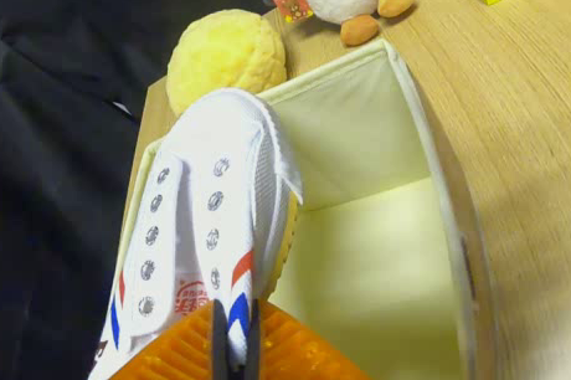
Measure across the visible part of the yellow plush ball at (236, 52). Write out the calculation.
True size: about 14.2 cm
Opposite edges: (167, 72), (281, 40)
Size in the image = sqrt((281 - 167)^2 + (72 - 40)^2) = 118 px
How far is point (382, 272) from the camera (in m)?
0.278
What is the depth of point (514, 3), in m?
0.342
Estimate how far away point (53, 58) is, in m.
0.865
